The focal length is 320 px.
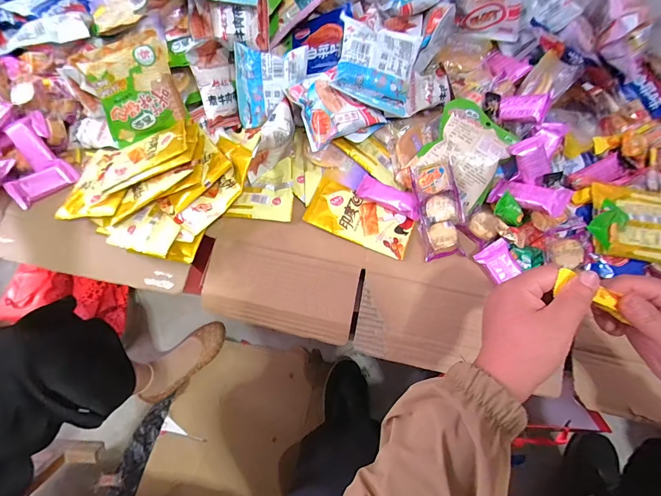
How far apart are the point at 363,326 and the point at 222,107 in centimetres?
39.9

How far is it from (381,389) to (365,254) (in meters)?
0.550

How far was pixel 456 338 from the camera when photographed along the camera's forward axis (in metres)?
0.435

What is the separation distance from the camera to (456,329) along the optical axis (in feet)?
1.431

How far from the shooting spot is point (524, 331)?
275 mm

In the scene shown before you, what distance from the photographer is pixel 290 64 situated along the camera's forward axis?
0.489 meters

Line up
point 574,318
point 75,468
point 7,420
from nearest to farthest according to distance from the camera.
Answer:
point 574,318 → point 7,420 → point 75,468

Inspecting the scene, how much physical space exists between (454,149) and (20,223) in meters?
0.672

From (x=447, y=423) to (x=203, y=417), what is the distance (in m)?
0.728

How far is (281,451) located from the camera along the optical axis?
771 millimetres

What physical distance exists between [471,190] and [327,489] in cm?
41.1

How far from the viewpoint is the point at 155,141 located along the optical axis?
50.4cm

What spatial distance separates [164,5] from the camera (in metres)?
0.483

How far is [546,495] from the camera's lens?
2.359ft

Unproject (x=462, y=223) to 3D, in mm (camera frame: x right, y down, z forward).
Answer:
(187, -35, 458)

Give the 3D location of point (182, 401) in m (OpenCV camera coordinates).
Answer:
(-0.373, 0.387, 0.813)

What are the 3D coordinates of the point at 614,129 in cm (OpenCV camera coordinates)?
(45.6, -19.0, 51.8)

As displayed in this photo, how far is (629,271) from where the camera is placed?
439 mm

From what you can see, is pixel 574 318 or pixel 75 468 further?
pixel 75 468

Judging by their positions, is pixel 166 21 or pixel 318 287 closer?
pixel 318 287

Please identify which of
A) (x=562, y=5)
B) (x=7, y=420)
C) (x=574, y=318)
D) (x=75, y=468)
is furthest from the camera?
(x=75, y=468)

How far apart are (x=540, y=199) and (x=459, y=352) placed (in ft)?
0.749

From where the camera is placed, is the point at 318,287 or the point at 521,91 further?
the point at 521,91
